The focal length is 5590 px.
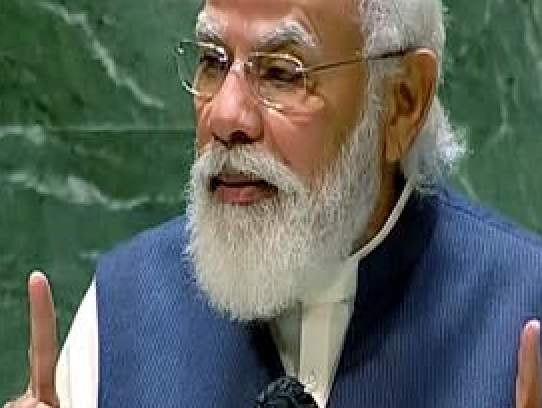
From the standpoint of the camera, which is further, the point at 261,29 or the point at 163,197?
the point at 163,197

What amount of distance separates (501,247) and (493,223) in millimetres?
126

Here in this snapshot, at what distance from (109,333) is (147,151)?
2.04 m

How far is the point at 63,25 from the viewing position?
993 cm

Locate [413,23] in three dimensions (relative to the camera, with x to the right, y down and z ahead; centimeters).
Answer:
(20, -25, 779)

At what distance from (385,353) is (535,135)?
7.51 ft

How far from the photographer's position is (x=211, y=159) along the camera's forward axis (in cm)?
751

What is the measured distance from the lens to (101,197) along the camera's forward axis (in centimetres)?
995

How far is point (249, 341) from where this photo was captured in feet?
25.6

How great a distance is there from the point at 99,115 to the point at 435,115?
202 centimetres

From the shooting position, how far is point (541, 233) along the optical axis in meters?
9.97

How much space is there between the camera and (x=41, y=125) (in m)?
9.95

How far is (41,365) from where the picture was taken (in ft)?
22.7

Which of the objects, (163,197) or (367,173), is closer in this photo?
(367,173)

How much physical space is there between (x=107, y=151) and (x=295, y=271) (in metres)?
2.38

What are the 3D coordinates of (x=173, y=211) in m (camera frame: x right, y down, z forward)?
(-0.17, 0.01, 9.93)

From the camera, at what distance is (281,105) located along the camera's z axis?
754 centimetres

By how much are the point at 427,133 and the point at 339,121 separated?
32 centimetres

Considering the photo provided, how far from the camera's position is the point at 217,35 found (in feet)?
24.6

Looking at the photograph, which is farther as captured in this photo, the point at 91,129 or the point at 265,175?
the point at 91,129

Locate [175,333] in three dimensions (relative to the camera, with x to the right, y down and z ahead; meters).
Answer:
(-0.14, 0.18, 7.90)
